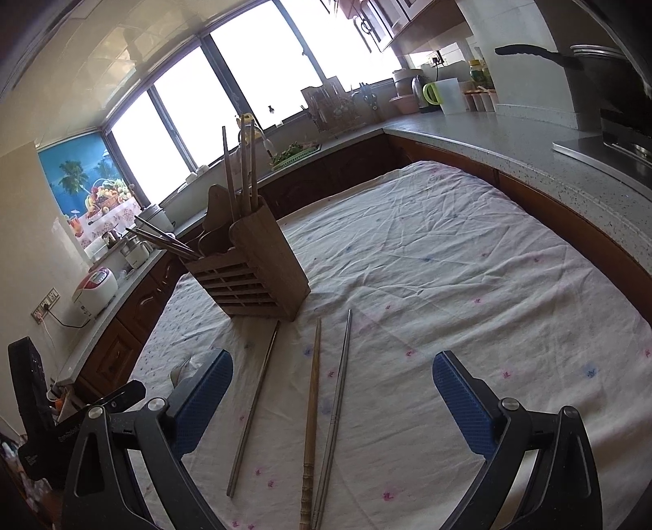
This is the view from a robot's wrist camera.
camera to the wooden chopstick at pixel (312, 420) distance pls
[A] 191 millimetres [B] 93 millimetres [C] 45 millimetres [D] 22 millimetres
A
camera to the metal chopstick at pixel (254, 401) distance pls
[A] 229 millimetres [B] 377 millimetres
A
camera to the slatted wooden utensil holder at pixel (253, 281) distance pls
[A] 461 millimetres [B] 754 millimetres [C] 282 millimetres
C
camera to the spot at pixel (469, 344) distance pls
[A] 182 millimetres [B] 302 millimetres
A
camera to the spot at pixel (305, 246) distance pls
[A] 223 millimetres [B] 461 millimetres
B
